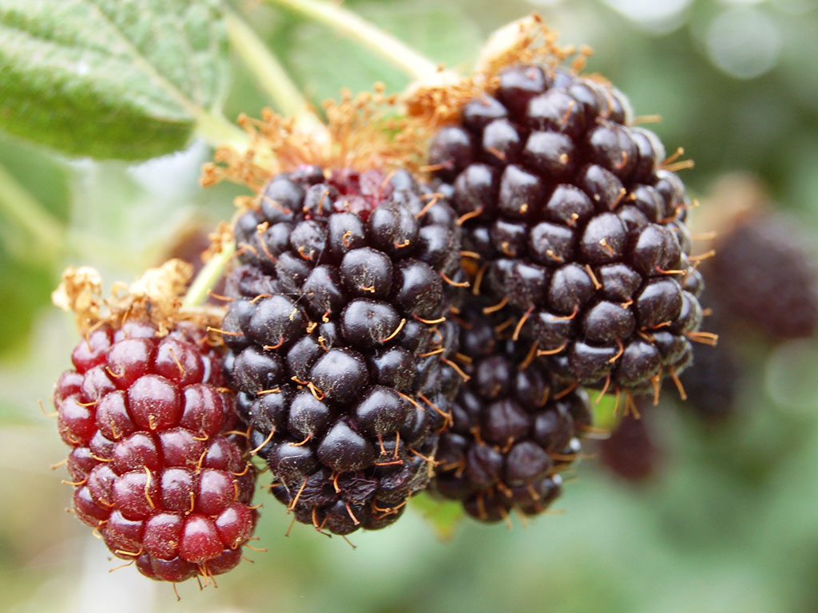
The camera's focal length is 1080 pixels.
- Tell me the distance from the camera to the dried brown calyx near (326,143). Give it in cm. Digits only.
= 8.1
- Tell me the distance from the camera to the blackberry near (343,339). Give it in cm. Digits only.
= 6.9
- Tell me the distance from the camera to point (523,397). Give it in cm. Digits only.
= 7.9
- Tell me the distance from the camera to the green stem near (208,275). Give it in cm. Digits only.
= 8.0
- Tell me the distance from the camera to point (510,383). Give it in cm. Digits only.
= 7.9
- Tell me the distance from the camera to point (531,371). Give it in cm. Digits only.
= 7.9
- Where along the depth axis is point (120,144), counting from the camera? Give it in cm. Digits only.
= 8.8
